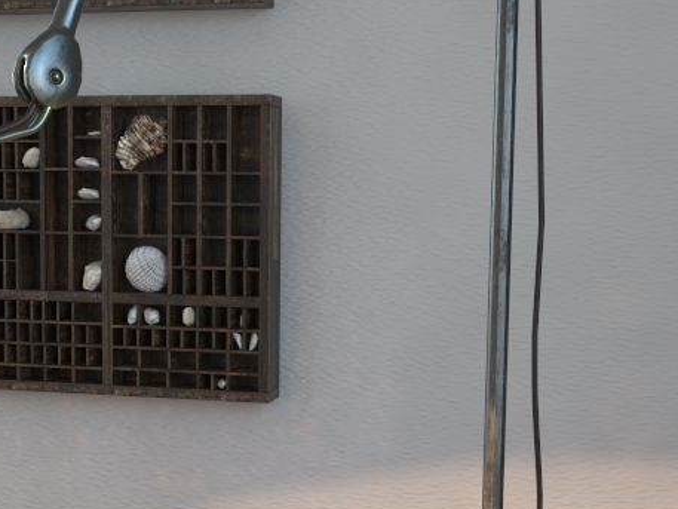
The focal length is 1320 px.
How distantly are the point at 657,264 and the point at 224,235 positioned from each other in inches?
22.6

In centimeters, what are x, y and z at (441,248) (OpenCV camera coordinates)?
(14, -1, 178)

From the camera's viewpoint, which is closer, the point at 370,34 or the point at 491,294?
the point at 491,294

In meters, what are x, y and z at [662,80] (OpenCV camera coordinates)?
(0.41, -0.22, 1.72)

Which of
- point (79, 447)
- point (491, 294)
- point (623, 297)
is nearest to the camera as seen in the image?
point (491, 294)

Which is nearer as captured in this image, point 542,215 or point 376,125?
point 542,215

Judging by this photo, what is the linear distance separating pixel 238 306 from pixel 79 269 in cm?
24

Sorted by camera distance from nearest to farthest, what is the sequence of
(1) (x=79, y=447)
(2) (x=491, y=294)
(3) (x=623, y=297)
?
(2) (x=491, y=294), (3) (x=623, y=297), (1) (x=79, y=447)

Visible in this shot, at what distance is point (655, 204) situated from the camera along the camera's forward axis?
172 cm

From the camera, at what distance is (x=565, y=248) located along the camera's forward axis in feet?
5.73

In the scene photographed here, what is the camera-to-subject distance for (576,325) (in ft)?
5.71

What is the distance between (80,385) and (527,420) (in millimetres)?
618

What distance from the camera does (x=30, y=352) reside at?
188 centimetres

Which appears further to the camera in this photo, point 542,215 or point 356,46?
point 356,46

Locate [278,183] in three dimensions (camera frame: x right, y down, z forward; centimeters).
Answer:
(-8, -10, 179)

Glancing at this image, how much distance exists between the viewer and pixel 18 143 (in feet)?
6.01

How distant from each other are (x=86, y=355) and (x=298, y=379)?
30 cm

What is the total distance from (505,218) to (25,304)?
106 cm

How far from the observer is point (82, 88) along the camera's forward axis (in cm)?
189

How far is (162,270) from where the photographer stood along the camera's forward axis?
5.92 ft

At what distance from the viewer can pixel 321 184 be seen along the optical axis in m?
1.81

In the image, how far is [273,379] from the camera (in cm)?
179

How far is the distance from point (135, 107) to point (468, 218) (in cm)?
48
